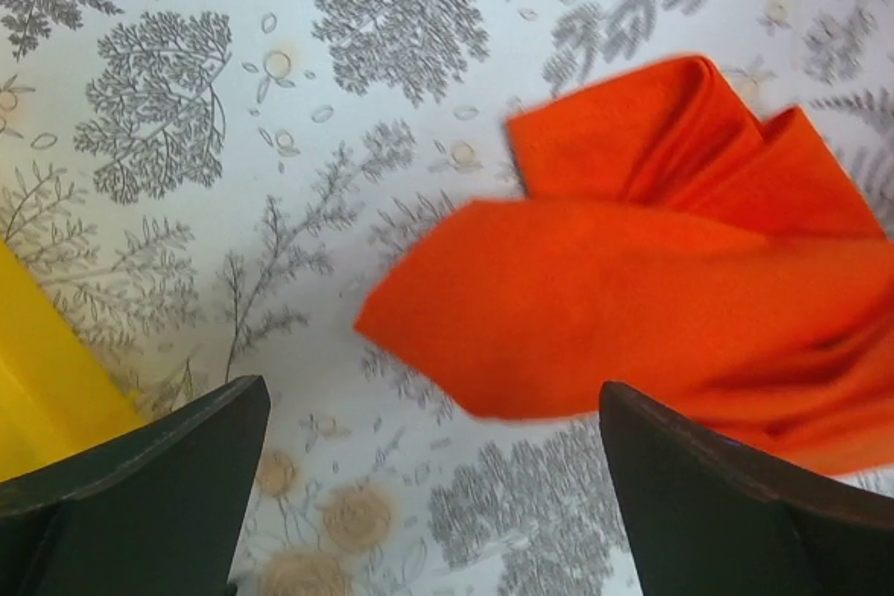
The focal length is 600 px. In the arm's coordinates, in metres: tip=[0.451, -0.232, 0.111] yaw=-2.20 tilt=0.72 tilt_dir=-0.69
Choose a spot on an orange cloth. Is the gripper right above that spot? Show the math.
Orange cloth: pixel (694, 256)
Going straight down, the gripper lands at: (425, 356)
Offset right in the picture ≈ 0.092 m
Offset up in the picture ≈ 0.032 m
Picture right, in the arm's axes = (cos(yaw), sin(yaw)) = (cos(-2.20), sin(-2.20)) = (-0.589, -0.808)
Picture up, in the arm's axes = (-sin(yaw), cos(yaw)) = (0.808, -0.589)
Move = offset right · picture right + offset up · picture up = 0.092 · (-0.589, -0.808) + 0.032 · (0.808, -0.589) = (-0.028, -0.093) m
New position = tip + move = (0.451, -0.232) + (-0.028, -0.093) = (0.423, -0.325) m
Distance to move = √((-0.028)² + (-0.093)²) = 0.097 m
Lined up (within 0.02 m)? 0.097 ≥ 0.02, so no
